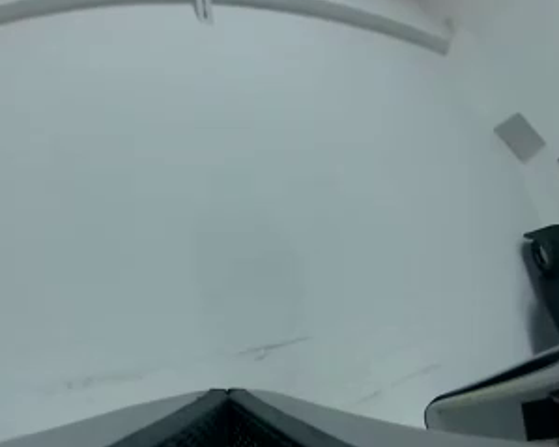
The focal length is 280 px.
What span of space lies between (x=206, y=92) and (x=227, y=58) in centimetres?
16.4

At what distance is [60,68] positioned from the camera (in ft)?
1.872

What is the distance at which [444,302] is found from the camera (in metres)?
0.684

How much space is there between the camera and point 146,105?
60.6 centimetres

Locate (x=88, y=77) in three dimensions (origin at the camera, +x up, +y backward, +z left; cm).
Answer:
(39.1, -58.5, 46.9)

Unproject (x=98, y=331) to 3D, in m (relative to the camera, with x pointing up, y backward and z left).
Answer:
(-0.185, -0.397, 0.307)

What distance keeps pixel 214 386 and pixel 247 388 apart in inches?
2.40

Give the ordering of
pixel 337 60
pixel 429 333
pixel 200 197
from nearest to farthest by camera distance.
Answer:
pixel 200 197 < pixel 429 333 < pixel 337 60

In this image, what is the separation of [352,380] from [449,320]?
33.4 centimetres

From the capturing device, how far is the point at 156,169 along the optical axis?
0.551m

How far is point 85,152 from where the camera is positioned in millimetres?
509

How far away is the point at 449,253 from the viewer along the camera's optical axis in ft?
2.479

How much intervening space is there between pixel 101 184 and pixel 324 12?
1085mm

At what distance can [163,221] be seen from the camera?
0.514 meters

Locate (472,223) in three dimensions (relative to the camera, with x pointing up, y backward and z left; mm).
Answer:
(10, -848, -616)

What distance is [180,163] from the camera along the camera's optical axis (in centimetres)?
57.4

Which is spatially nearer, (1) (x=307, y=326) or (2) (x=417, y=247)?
(1) (x=307, y=326)

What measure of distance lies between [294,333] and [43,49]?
1004 mm

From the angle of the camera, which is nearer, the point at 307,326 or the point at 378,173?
the point at 307,326

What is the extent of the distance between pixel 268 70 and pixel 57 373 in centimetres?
90.0

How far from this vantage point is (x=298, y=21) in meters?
0.969

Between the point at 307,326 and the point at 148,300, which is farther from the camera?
the point at 307,326

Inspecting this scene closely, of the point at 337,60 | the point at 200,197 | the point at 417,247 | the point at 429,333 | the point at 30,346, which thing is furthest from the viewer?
the point at 337,60
